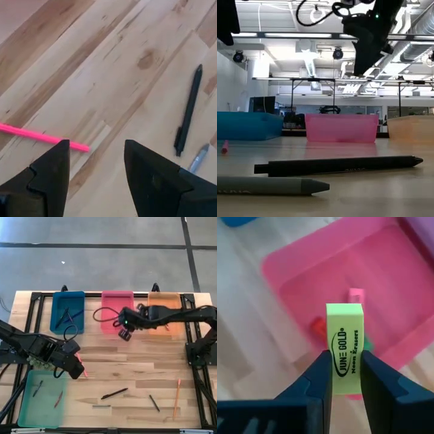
Query: Tell me which of the thin pink pencil located at (14, 130) and the surface at (61, 21) is more distant from the lens.
Result: The surface at (61, 21).
Query: Quick one: the surface at (122, 28) nearer the lens than the surface at (14, 157)? (yes/no)
Result: No.
Query: Find the depth of the surface at (107, 98). No need to be exact. Say it as you would aloud.
Result: Two hundred ninety-four millimetres.
Query: How much distance separates the camera from the surface at (97, 148)? No need to be exact. Say it as you would aloud.
Result: Two hundred eighty-two millimetres.
Query: closer one? the surface at (194, 68) / the surface at (50, 55)
Result: The surface at (50, 55).
Query: Judging from the image, how far is the thin pink pencil located at (14, 130) from the surface at (50, 55)? No need to be exact. Say it as you would aloud.
Result: One hundred five millimetres.
